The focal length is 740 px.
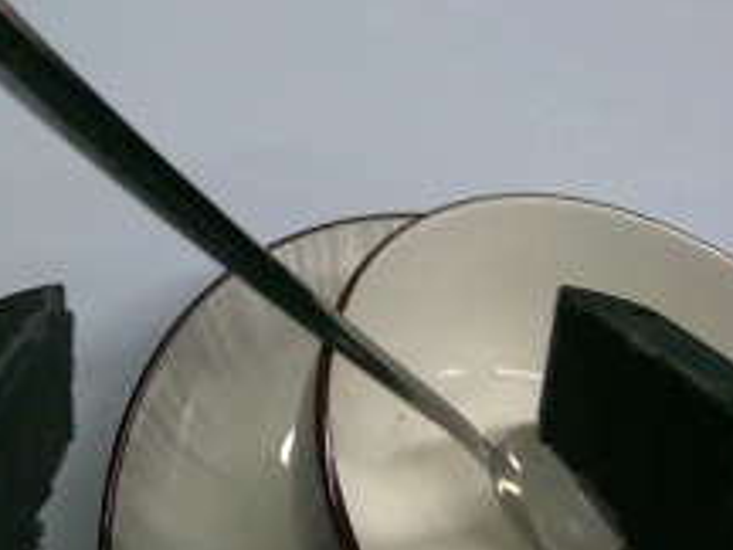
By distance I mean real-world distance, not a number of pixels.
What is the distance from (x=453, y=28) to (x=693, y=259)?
0.21 metres

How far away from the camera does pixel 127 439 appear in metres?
0.14

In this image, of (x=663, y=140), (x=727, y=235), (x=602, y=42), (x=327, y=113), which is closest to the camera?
(x=327, y=113)

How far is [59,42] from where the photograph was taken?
26.0cm

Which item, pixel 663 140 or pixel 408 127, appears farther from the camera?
pixel 663 140

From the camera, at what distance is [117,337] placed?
19.4 cm

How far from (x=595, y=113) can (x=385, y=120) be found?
0.10 metres

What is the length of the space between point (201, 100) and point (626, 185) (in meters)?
0.17

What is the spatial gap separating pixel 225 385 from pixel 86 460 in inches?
1.60

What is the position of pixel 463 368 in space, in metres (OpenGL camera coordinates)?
(0.020, -0.020, -0.165)

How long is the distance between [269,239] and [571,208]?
0.10 metres

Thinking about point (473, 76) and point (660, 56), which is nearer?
point (473, 76)

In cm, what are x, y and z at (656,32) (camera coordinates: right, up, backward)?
(14.3, 12.2, -40.1)

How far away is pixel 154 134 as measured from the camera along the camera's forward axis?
247 mm

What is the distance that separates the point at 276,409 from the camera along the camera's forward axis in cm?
17.4

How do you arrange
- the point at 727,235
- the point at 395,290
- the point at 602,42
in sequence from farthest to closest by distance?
the point at 602,42
the point at 727,235
the point at 395,290

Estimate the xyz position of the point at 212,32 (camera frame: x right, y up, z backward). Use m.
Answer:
(-0.063, 0.097, -0.291)

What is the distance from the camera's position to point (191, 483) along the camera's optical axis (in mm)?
153

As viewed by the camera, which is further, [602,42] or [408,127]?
[602,42]

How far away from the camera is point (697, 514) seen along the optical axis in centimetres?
8.0

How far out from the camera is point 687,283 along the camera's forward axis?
0.17 m

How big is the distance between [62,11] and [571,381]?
0.824 feet

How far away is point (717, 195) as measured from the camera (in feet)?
1.07
